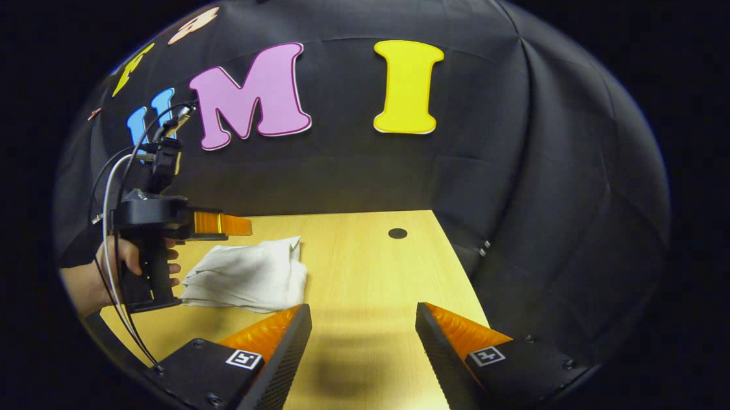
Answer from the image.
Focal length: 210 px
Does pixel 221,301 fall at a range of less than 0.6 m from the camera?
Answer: Yes
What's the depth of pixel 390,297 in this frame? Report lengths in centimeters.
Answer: 37.7 cm
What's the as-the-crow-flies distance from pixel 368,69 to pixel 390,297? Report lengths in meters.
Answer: 0.596 m
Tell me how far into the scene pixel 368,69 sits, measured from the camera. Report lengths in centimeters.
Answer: 41.1 cm
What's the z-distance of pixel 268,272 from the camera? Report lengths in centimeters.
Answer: 40.2 cm
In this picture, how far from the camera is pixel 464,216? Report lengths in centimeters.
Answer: 68.1 cm
